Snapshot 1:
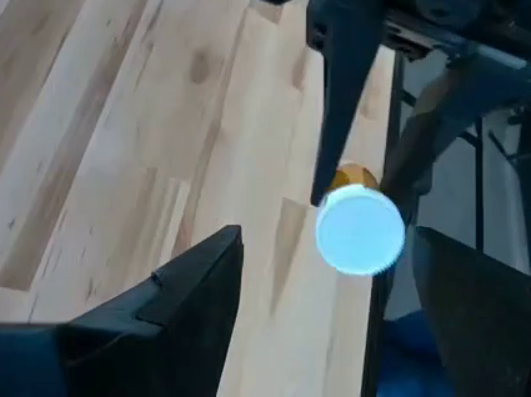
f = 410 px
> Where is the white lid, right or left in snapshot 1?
right
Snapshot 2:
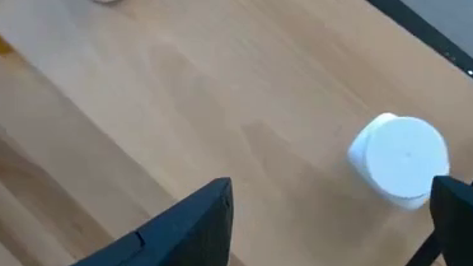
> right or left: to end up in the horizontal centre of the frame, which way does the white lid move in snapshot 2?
left
